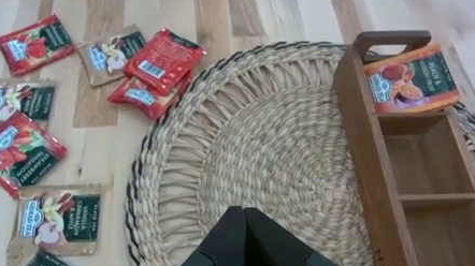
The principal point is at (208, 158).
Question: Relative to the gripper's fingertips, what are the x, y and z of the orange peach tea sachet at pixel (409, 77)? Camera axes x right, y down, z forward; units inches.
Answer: [6.8, -3.7, 8.2]

